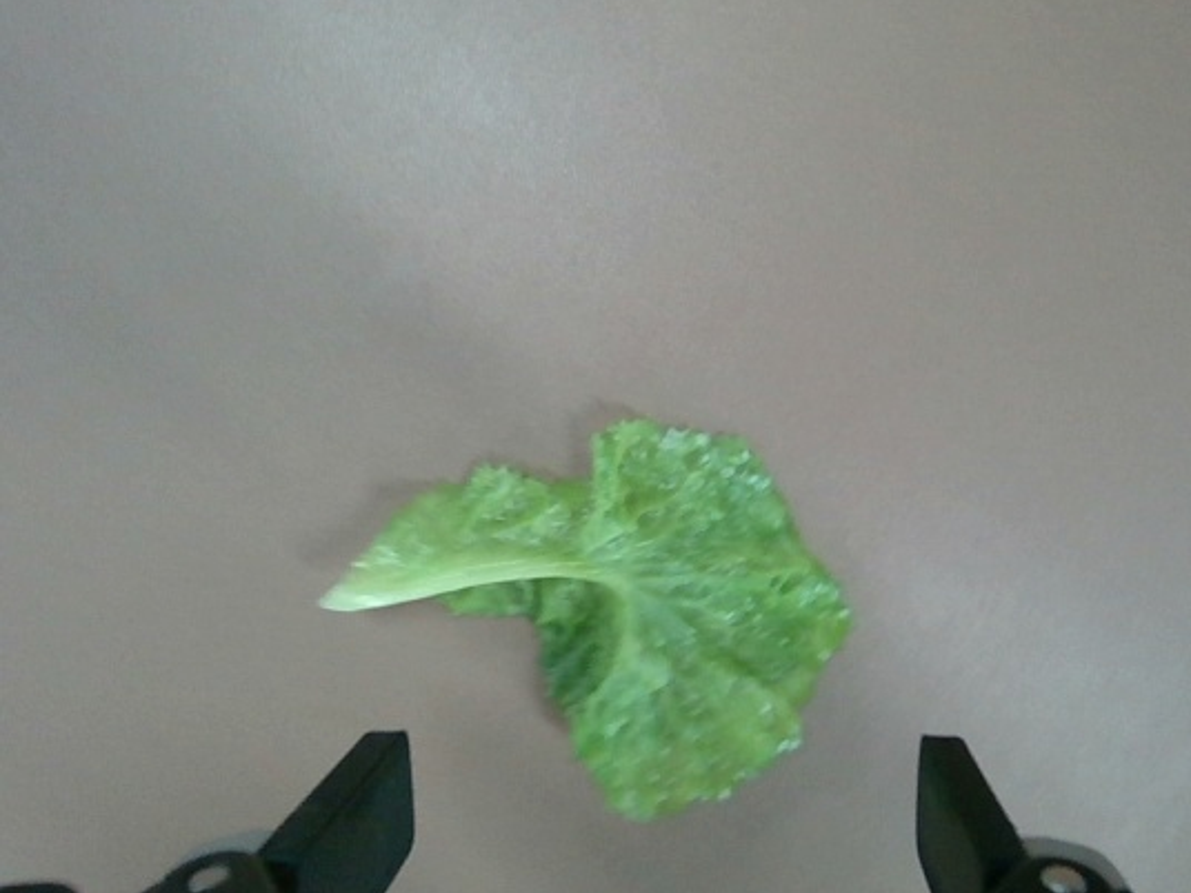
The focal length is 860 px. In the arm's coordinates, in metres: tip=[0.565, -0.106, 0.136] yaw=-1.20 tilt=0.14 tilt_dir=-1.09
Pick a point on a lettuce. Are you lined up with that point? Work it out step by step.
Lettuce: at (678, 603)
Spot straight below the gripper: (634, 613)
Offset right in the image ≈ 0.015 m
Offset up in the image ≈ 0.002 m
Image right, in the arm's axes = (cos(yaw), sin(yaw)) = (cos(-1.20), sin(-1.20)) = (0.362, -0.932)
Image up, in the arm's axes = (-sin(yaw), cos(yaw)) = (0.932, 0.362)
Move = offset right · image right + offset up · image up = 0.015 · (0.362, -0.932) + 0.002 · (0.932, 0.362) = (0.007, -0.013) m
Goal = tip + move = (0.565, -0.106) + (0.007, -0.013) = (0.572, -0.119) m
Length of the move = √(0.007² + (-0.013)²) = 0.015 m
Lined up (within 0.02 m)? 0.015 < 0.02, so yes
